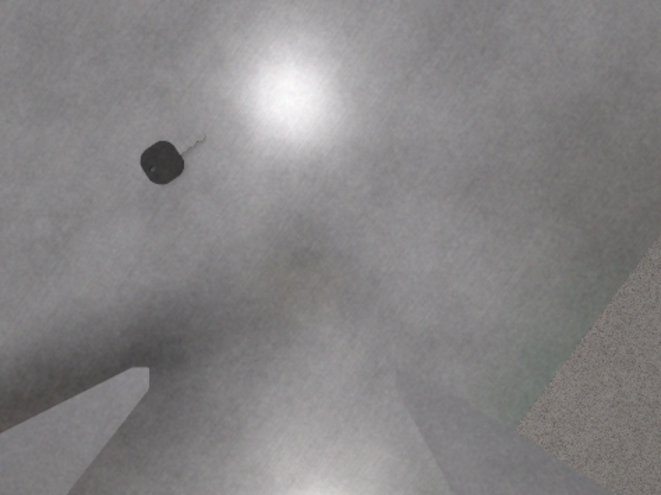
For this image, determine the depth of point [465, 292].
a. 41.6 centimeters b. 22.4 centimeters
b. 22.4 centimeters
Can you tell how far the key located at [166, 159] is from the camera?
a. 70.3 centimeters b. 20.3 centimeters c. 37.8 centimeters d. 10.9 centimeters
b. 20.3 centimeters
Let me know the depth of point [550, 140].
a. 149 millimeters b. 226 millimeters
b. 226 millimeters
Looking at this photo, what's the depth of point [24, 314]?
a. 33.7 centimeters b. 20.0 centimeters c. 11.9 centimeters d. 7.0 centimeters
b. 20.0 centimeters
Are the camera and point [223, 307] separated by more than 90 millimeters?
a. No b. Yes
b. Yes
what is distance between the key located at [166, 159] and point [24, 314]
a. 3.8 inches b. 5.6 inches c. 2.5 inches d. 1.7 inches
b. 5.6 inches
